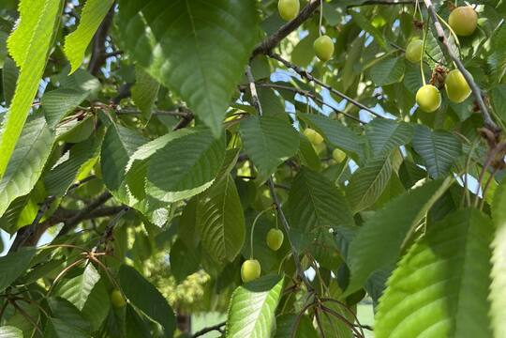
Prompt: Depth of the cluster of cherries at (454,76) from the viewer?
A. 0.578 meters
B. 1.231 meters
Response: A

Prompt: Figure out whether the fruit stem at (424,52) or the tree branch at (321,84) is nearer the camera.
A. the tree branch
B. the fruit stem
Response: B

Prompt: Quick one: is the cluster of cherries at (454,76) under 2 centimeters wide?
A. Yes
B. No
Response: B

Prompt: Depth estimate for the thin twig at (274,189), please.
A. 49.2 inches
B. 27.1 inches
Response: B

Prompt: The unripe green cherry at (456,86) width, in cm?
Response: 1.4 centimeters.

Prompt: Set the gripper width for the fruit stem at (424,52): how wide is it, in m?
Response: 0.002 meters.

